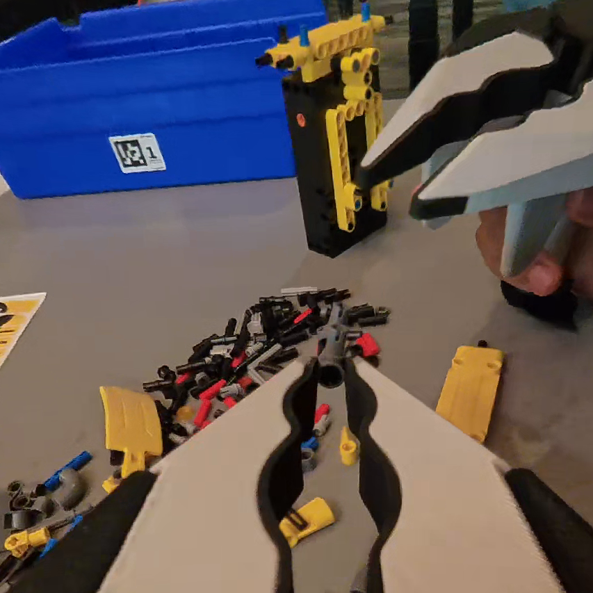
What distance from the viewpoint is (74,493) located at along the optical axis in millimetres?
241

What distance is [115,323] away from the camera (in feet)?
1.196

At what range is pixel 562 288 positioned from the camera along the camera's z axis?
28.0cm

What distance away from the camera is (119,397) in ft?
0.883

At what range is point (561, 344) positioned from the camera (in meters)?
0.277

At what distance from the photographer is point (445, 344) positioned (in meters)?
0.293

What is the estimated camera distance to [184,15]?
2.122 feet

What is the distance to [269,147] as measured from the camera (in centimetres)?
49.4
